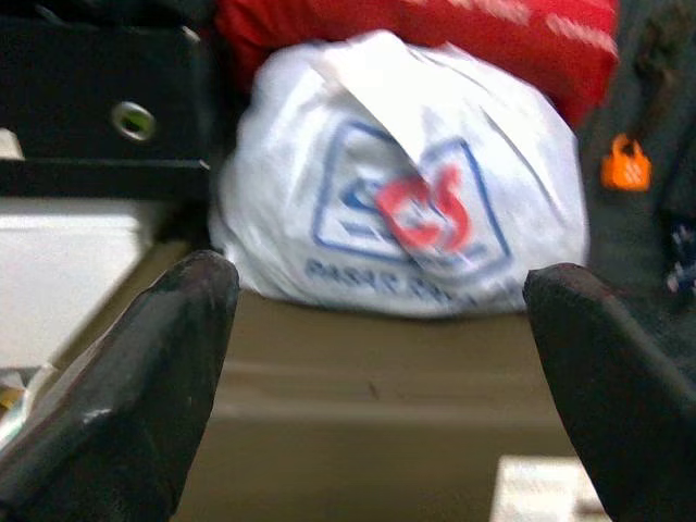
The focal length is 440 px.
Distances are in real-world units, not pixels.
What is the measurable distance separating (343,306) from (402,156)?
130 millimetres

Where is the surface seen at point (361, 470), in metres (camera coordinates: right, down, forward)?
(0.008, 0.123, 0.256)

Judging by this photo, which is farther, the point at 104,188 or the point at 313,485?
the point at 104,188

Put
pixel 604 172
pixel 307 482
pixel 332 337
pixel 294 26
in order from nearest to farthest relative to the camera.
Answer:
1. pixel 307 482
2. pixel 332 337
3. pixel 294 26
4. pixel 604 172

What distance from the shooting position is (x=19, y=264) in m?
0.380

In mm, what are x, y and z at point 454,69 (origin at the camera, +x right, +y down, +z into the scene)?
(88, -157, 364)

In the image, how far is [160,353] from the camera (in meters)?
0.062

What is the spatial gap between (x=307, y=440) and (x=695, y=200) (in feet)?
2.643

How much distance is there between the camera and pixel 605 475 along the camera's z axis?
0.072 m

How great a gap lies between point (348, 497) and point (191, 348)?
22.6 cm

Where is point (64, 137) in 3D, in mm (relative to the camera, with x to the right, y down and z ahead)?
(-207, -88, 322)

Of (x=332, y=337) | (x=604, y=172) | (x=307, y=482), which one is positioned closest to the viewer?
(x=307, y=482)

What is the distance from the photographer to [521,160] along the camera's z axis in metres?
0.349

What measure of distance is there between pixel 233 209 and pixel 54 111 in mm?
139

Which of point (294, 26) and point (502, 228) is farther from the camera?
point (294, 26)

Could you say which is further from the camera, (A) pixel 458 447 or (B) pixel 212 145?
(B) pixel 212 145

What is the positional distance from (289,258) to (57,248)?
0.685ft

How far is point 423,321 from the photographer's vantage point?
36.9cm

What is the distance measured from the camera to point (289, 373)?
11.23 inches

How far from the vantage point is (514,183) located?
344mm

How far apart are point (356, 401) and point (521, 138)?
0.245m

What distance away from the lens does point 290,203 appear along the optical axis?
12.96 inches

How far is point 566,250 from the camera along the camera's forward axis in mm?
360
